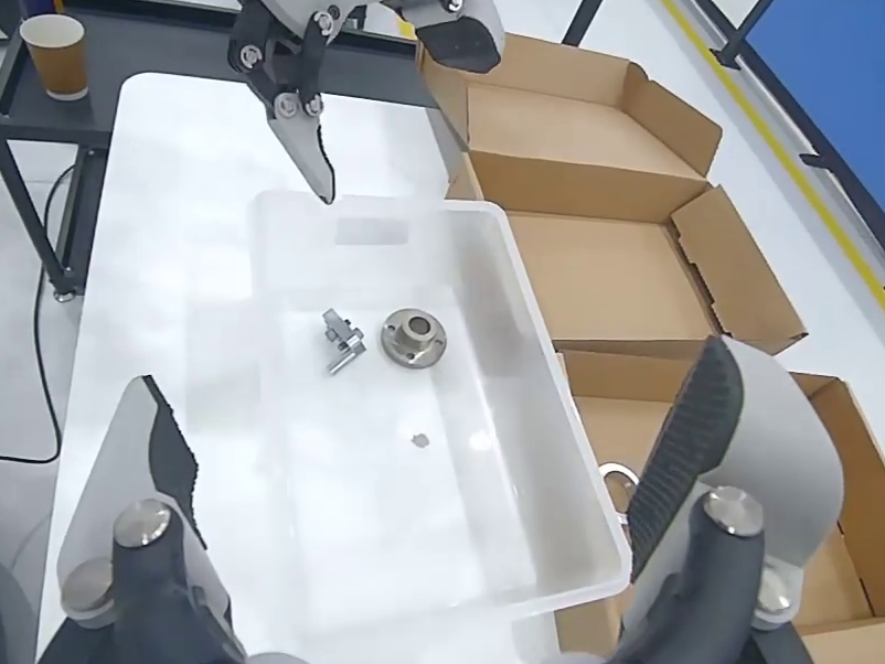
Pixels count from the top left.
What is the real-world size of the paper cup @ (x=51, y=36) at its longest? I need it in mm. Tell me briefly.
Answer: Somewhere around 107 millimeters.
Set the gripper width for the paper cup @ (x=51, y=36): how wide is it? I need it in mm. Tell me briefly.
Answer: roughly 67 millimeters
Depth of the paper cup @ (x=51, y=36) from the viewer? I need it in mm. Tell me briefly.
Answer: Close to 653 millimeters.
